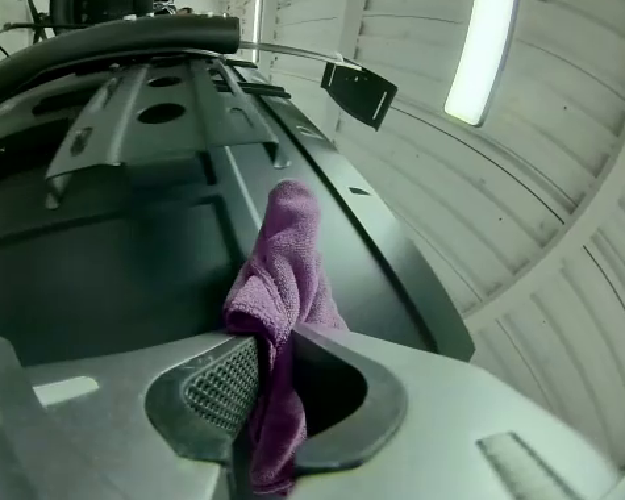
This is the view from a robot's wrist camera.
### What distance is the dark panel seen at (123,265) from the camera at in cm? No need to be exact. Leave out the unit.
10

### How distant is the dark panel seen at (123,265) from the purple cloth seen at (282,278) in cm? No need to be exact. Leave out the unit.
12

### How far off is the purple cloth seen at (282,278) from whoever took this picture in cm? No need to be exact. Leave out the unit.
11

### camera to the surface at (117,174) distance pls
Give it in cm. No need to be exact. Leave out the unit.
13

### Can you estimate how far the surface at (117,174) is from the surface at (304,311) in cm? No need to be exact. Leave out the unit.
21

### Report the depth value at the surface at (133,237). Give it in cm. No need to be exact. Leave out the unit.
12

### From where the camera stands, is the surface at (304,311) or the surface at (379,250) closer?
surface at (304,311)

